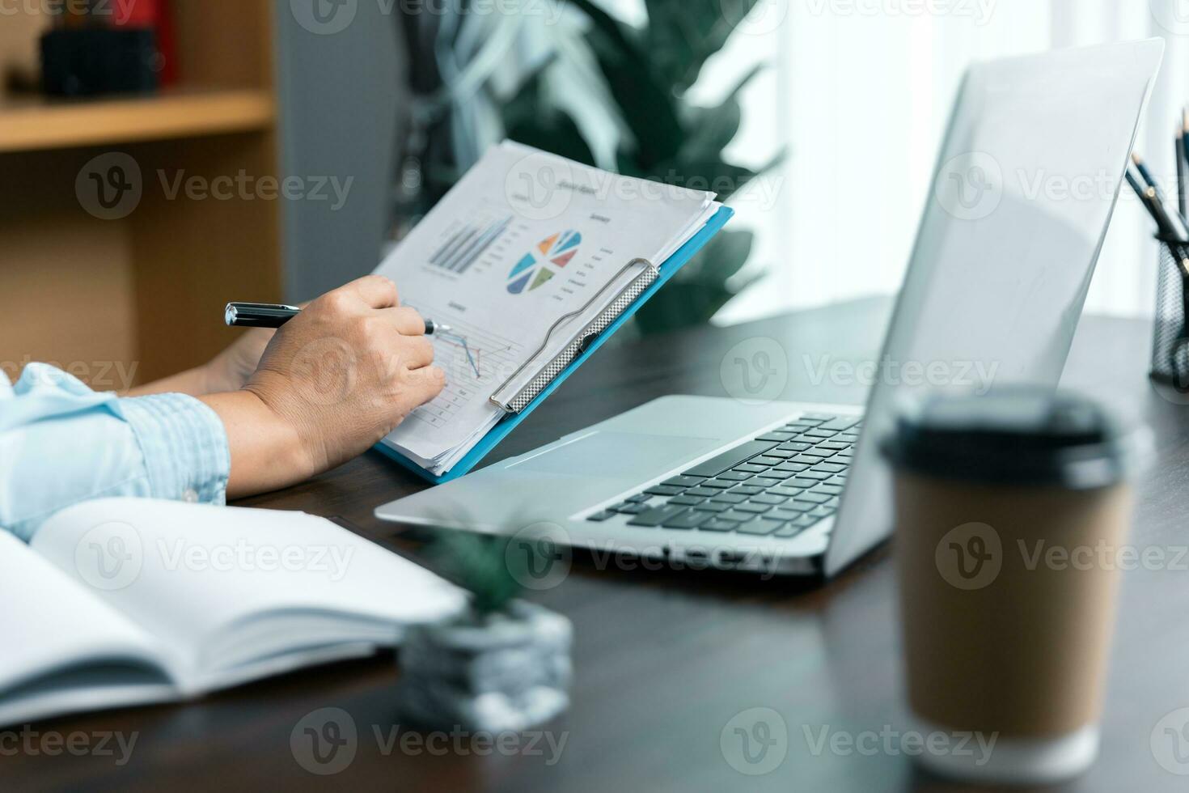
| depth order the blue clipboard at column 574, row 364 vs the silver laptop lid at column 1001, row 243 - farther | The blue clipboard |
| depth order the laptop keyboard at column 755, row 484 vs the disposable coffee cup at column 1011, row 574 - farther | The laptop keyboard |
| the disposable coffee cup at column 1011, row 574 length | 12.3 cm |
